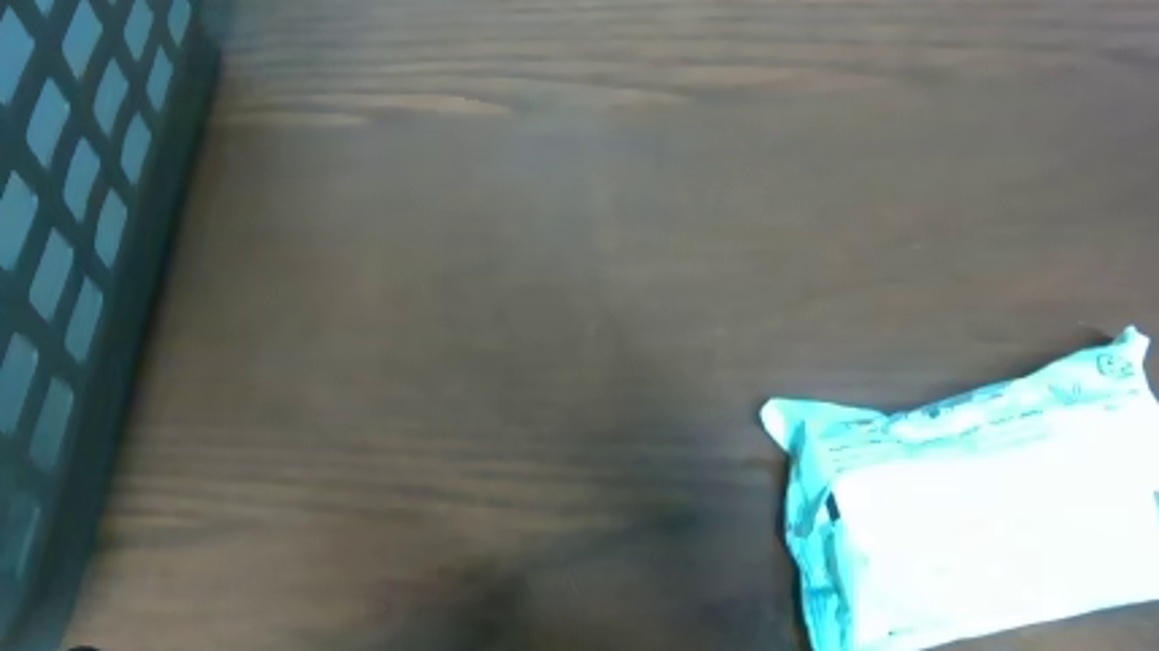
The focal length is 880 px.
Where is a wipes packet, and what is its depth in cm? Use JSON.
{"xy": [1000, 509], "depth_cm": 23.8}
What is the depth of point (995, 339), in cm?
28.9
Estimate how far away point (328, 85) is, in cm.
38.7
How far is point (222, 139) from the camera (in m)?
0.377
